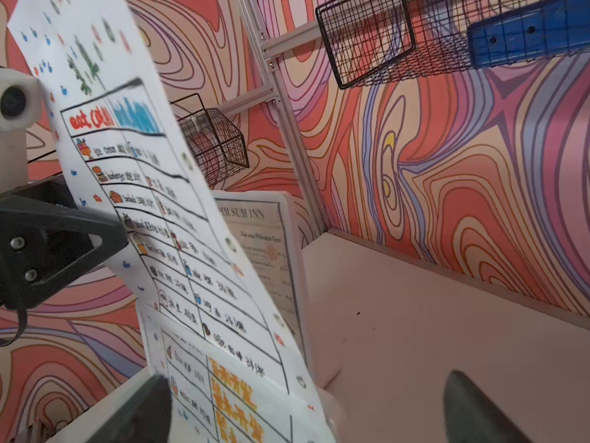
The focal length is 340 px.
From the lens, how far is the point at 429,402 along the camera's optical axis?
17.83 inches

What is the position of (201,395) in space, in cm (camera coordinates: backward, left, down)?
(-24.7, 6.4, 11.1)

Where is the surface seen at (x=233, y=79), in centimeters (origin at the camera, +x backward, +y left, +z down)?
(-79.4, 14.5, -31.4)

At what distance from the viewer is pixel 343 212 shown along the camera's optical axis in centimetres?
89.0

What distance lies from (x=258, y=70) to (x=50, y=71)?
70.0cm

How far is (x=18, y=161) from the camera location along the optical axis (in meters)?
0.25

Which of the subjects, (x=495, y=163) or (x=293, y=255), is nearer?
(x=293, y=255)

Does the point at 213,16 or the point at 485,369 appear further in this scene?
the point at 213,16

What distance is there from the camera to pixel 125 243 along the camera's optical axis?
23.5 centimetres

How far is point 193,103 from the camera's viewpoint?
74.8 centimetres

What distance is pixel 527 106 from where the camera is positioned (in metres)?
0.43

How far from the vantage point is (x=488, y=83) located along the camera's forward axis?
45.9cm

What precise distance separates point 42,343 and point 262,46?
0.73 metres

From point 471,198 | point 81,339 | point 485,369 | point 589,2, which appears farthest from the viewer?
point 81,339

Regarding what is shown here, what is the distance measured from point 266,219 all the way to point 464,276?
1.364ft

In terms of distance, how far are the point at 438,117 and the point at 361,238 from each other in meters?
0.37

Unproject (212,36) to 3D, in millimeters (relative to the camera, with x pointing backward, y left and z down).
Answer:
(-754, 186, -391)

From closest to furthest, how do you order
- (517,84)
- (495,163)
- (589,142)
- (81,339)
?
1. (589,142)
2. (517,84)
3. (495,163)
4. (81,339)

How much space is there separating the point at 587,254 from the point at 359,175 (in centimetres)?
43.0

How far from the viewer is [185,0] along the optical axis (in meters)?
0.71

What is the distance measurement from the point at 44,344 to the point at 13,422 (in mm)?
143

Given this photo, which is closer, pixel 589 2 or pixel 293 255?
pixel 589 2

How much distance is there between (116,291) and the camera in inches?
29.66
